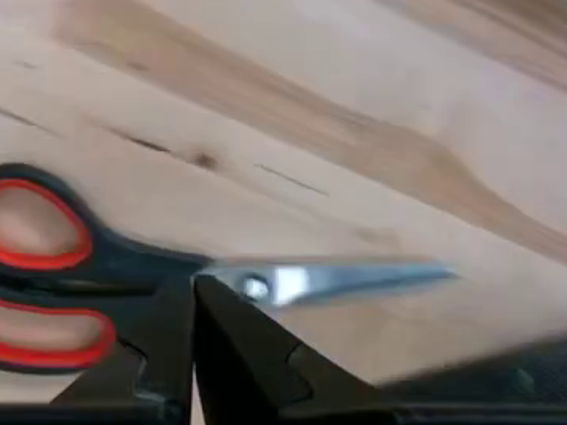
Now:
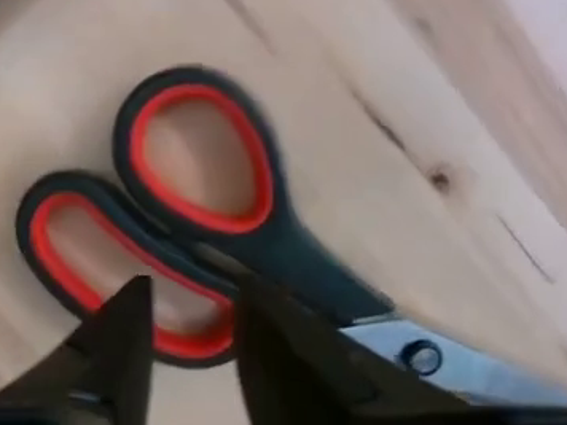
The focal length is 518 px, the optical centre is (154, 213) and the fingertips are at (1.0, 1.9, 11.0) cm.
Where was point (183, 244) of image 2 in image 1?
[45, 286]
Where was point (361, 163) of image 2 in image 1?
[143, 175]
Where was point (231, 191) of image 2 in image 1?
[63, 236]
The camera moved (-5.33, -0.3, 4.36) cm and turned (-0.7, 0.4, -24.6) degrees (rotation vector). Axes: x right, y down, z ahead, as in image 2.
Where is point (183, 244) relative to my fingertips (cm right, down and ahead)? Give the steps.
Match in image 1: (45, 286)
Lens distortion: small
Corrected for the turn = (45, 286) rotated by (0.7, -0.4, 24.6) degrees = (22, 227)
Disparity in x = 22 - 183 = -161 px
Pixels from centre = 22 - 154 = -132 px
Depth = (focal length · move right - pixels from centre · move ahead) / disparity = (518 · (-5.33) - (-132) · 4.36) / (-161) = (-2760.94 - (-575.52)) / (-161) = -2185.42 / (-161) = 13.6 cm
Right of the camera = (x - centre x) · depth / focal length = (183 - 154) · 13.6 / 518 = 0.8 cm
Down from the camera = (y - centre y) · depth / focal length = (244 - 213) · 13.6 / 518 = 0.8 cm
From the fingertips = (right, down, depth) - fingertips = (0.8, 0.8, 13.6) - (1.0, 1.9, 11.0) = (-0.2, -1.1, 2.6) cm
Between the fingers? no
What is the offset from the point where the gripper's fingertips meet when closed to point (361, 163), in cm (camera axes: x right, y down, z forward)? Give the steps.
Match in image 1: (143, 175)
Lens distortion: small
Corrected for the turn = (143, 175) rotated by (0.7, -0.4, 24.6) degrees = (158, 167)
Disparity in x = 158 - 361 = -203 px
Pixels from centre = 158 - 154 = 4 px
Depth = (focal length · move right - pixels from centre · move ahead) / disparity = (518 · (-5.33) - 4 · 4.36) / (-203) = (-2760.94 - 17.44) / (-203) = -2778.38 / (-203) = 13.7 cm
Right of the camera = (x - centre x) · depth / focal length = (361 - 154) · 13.7 / 518 = 5.5 cm
Down from the camera = (y - centre y) · depth / focal length = (163 - 213) · 13.7 / 518 = -1.3 cm
From the fingertips = (right, down, depth) - fingertips = (5.5, -1.3, 13.7) - (1.0, 1.9, 11.0) = (4.5, -3.2, 2.7) cm
Between the fingers? no
